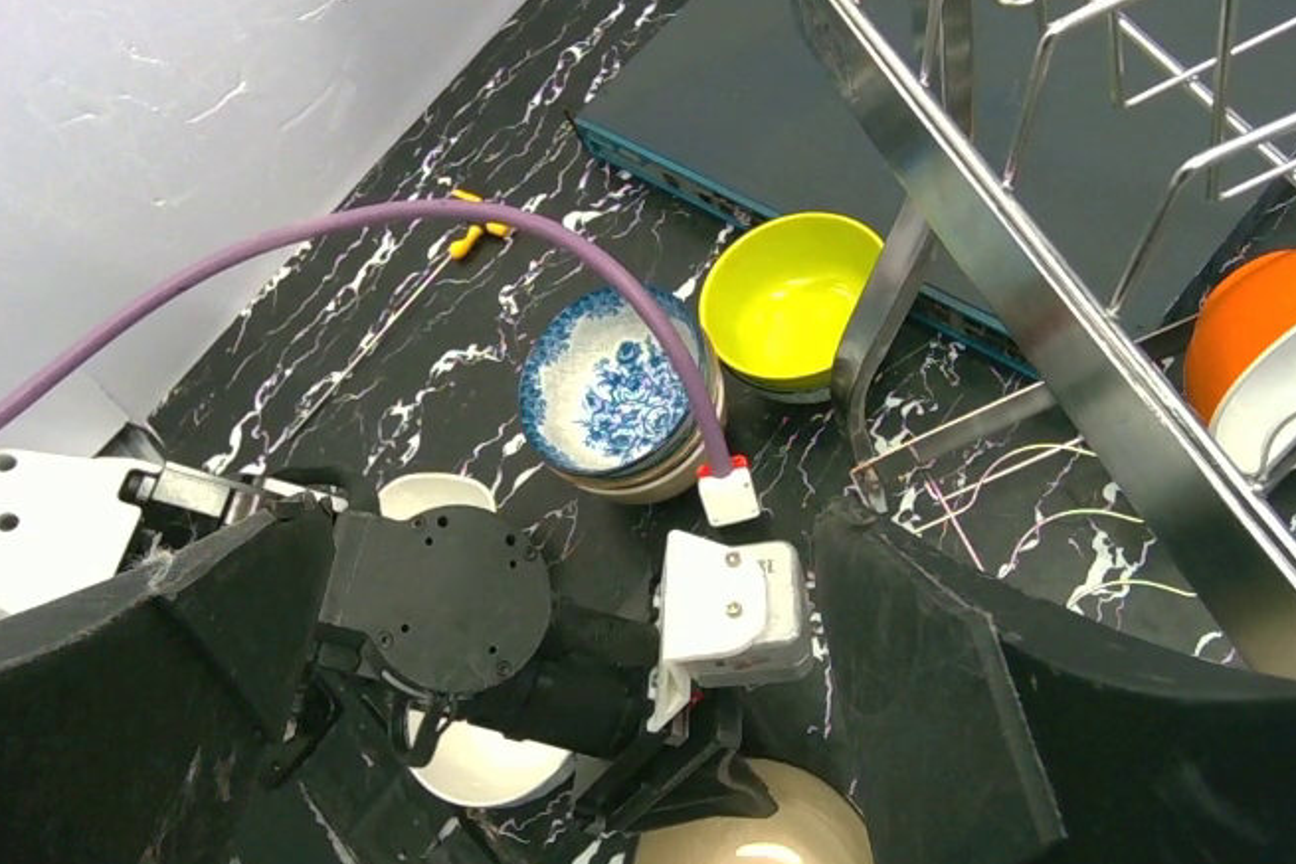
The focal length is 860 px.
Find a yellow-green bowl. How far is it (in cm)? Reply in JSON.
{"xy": [786, 279], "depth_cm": 53.3}
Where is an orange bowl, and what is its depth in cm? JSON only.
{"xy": [1277, 354], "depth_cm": 35.0}
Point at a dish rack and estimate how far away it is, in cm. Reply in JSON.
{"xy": [897, 86], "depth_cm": 15.0}
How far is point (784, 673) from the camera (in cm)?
30.1
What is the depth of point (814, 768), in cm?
44.5
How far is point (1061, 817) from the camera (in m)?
0.069
